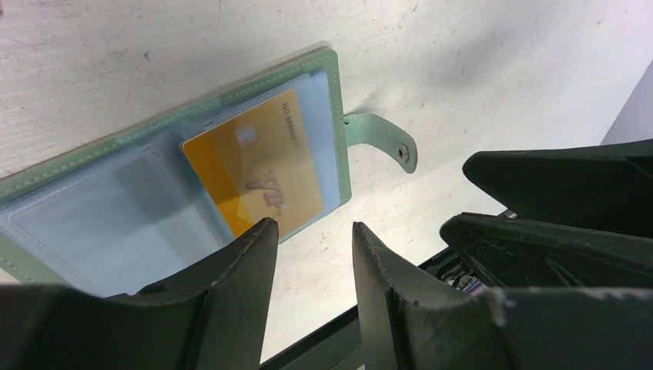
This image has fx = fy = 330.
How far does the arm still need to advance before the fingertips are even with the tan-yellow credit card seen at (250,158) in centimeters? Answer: 2.7 cm
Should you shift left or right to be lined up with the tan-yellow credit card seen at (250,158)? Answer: Left
